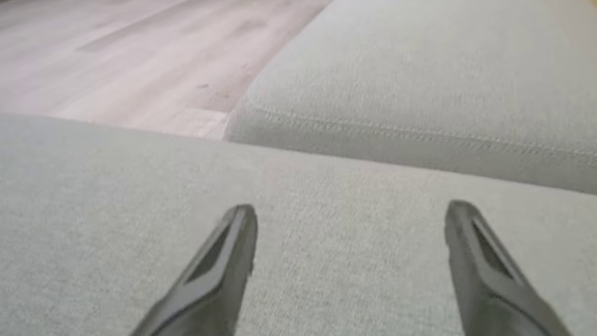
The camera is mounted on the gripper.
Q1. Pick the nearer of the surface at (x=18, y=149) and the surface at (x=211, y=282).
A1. surface at (x=211, y=282)

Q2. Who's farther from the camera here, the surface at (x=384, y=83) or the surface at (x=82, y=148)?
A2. surface at (x=384, y=83)

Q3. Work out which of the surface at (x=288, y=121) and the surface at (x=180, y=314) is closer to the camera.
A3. surface at (x=180, y=314)

